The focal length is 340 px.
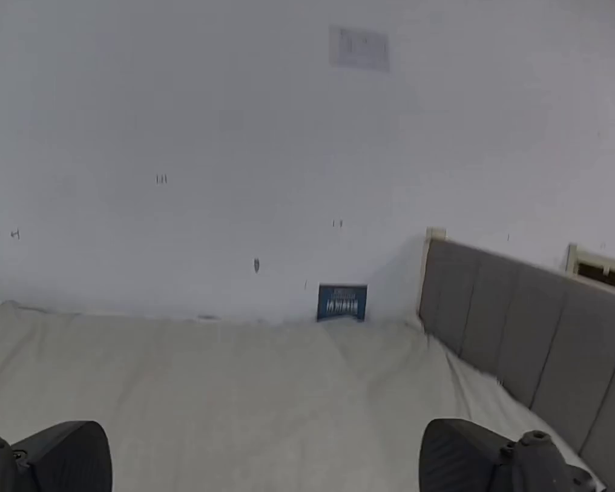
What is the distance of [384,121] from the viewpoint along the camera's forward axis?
1.15 meters

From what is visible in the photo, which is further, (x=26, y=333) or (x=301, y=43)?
(x=301, y=43)

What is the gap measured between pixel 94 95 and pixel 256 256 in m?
0.83

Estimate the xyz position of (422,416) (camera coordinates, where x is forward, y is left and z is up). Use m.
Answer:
(0.577, -0.224, -0.316)

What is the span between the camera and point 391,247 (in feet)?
3.97

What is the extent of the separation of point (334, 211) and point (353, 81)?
466 mm

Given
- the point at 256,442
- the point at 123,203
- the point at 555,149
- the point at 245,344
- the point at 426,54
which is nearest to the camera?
the point at 256,442

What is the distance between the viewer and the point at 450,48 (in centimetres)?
114.5

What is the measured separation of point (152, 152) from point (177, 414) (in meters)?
0.86

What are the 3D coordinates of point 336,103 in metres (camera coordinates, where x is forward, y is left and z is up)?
(1.119, -0.108, 0.489)

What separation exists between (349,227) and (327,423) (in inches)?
28.84

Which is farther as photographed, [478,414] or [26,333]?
[26,333]

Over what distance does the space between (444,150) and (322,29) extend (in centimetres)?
61.5

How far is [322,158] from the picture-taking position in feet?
3.73

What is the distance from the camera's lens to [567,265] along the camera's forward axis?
1332 mm

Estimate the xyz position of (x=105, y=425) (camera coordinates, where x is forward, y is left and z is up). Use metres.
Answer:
(0.469, 0.344, -0.310)

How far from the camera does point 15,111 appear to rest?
93.7cm

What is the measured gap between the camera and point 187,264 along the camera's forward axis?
1119 millimetres

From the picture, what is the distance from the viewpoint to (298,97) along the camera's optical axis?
1.10 metres

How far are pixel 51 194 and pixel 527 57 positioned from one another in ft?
6.66

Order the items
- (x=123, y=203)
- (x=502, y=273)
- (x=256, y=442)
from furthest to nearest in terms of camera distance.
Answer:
(x=123, y=203) → (x=502, y=273) → (x=256, y=442)

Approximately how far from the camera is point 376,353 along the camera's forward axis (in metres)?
0.87

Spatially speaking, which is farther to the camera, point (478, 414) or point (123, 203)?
point (123, 203)
